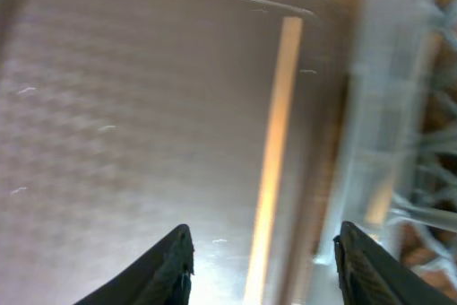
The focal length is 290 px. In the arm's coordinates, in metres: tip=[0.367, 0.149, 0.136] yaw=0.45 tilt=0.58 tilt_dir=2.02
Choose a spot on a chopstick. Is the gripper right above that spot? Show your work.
Chopstick: at (276, 135)
Where the gripper would land: (260, 213)
Gap right in the picture ≈ 0.013 m
Gap up in the picture ≈ 0.061 m
Picture right, in the arm's axes = (cos(yaw), sin(yaw)) = (cos(0.45), sin(0.45)) = (0.900, 0.435)
Picture up, in the arm's axes = (-sin(yaw), cos(yaw)) = (-0.435, 0.900)
Move = gap right * picture right + gap up * picture up = 0.013 * (0.900, 0.435) + 0.061 * (-0.435, 0.900) = (-0.015, 0.061) m
Target = tip + move = (0.367, 0.149) + (-0.015, 0.061) = (0.352, 0.210) m
Length of the move = sqrt((-0.015)^2 + 0.061^2) = 0.063 m
Lined up (within 0.02 m)? 0.063 >= 0.02, so no
